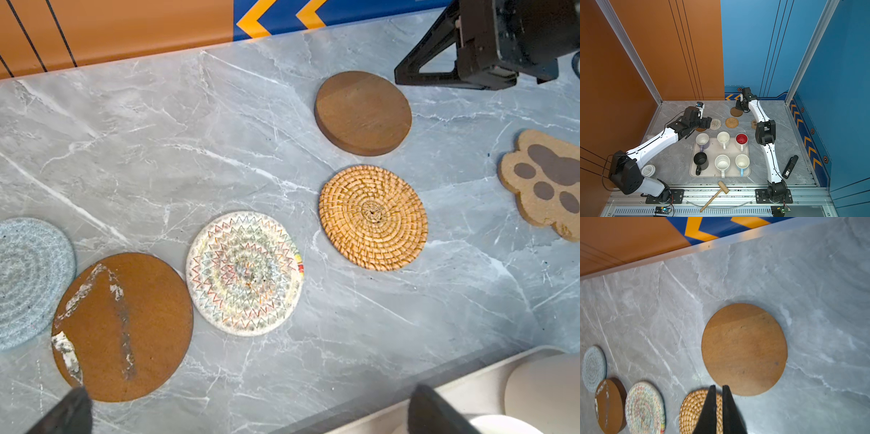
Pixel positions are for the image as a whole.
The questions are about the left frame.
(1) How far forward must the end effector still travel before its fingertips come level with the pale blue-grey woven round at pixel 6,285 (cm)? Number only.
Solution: 17.7
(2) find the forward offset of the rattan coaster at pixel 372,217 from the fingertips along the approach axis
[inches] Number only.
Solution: 9.6
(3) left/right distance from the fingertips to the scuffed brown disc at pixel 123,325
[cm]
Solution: left 10.0
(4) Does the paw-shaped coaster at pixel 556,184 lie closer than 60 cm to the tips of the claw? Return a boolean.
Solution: True
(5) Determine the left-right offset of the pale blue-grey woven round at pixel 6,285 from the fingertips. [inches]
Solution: left 7.9
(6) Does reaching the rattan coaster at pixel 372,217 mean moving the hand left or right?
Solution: right
